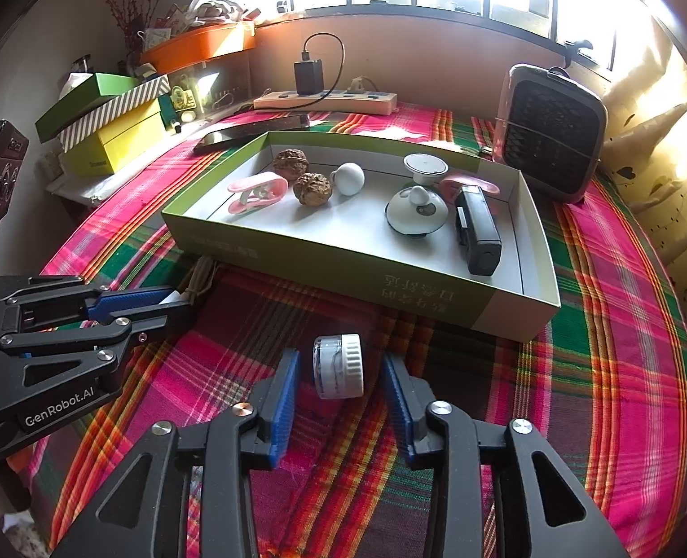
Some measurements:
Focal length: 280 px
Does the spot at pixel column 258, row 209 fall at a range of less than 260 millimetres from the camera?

Yes

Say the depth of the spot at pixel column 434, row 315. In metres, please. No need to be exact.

0.13 metres

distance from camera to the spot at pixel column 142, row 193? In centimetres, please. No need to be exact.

26 centimetres

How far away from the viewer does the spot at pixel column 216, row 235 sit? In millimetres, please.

147 millimetres

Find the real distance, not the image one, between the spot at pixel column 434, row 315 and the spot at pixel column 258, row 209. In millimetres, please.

153 millimetres

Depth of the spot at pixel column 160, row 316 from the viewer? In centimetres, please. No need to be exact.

12 centimetres

